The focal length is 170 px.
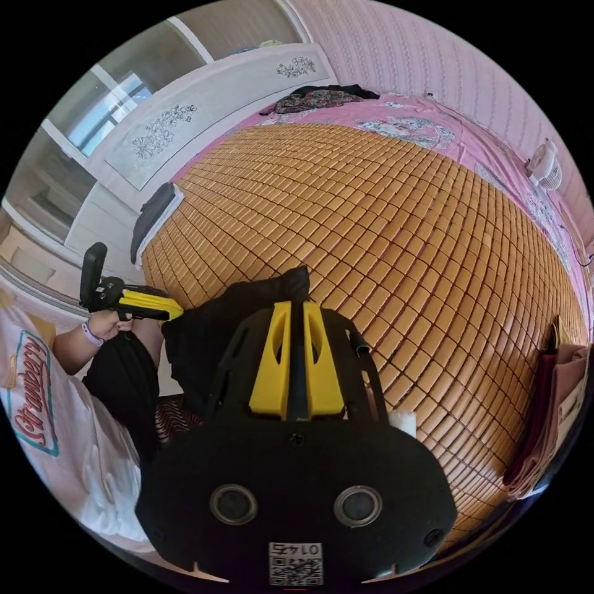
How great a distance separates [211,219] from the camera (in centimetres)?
36.9

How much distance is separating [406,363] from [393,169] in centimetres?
37.5

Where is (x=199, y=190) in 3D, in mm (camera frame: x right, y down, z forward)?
(-321, -373, 464)

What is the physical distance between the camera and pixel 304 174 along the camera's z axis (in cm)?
33.1

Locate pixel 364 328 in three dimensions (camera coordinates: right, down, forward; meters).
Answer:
(0.088, 0.033, 0.209)

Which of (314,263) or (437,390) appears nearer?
(437,390)

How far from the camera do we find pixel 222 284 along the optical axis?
0.967 ft

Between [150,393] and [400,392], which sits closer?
[400,392]

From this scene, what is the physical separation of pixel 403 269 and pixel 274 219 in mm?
239

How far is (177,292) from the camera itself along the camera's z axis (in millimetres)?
329

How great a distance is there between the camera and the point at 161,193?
0.475 metres

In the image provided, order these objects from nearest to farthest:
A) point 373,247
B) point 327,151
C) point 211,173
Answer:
point 373,247 → point 327,151 → point 211,173

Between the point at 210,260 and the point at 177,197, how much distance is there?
376 millimetres

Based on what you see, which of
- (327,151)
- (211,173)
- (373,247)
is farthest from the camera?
(211,173)

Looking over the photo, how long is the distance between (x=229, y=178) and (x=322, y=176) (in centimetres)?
29.7

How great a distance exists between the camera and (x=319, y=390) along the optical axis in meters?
0.063

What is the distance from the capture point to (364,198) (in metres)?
0.270

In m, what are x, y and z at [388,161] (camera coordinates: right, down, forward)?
(0.211, -0.316, 0.283)

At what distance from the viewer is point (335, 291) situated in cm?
23.6

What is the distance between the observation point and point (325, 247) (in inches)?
10.27

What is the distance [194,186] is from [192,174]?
0.578 ft

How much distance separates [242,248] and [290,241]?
0.093 m

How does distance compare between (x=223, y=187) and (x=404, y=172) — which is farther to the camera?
(x=223, y=187)
